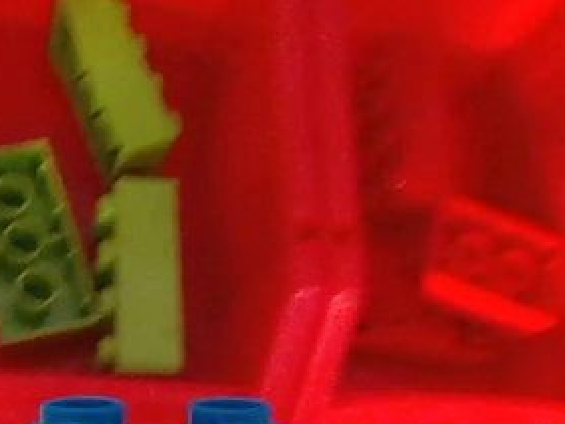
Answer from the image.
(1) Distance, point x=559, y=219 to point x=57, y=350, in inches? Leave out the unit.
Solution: 7.2
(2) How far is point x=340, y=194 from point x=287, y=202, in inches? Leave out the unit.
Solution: 0.6
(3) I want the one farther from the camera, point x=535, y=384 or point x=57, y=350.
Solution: point x=535, y=384
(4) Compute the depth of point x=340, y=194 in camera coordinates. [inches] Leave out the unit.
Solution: 8.8
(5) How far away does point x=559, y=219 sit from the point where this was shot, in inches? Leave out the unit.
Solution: 11.9
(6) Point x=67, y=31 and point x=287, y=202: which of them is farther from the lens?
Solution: point x=67, y=31
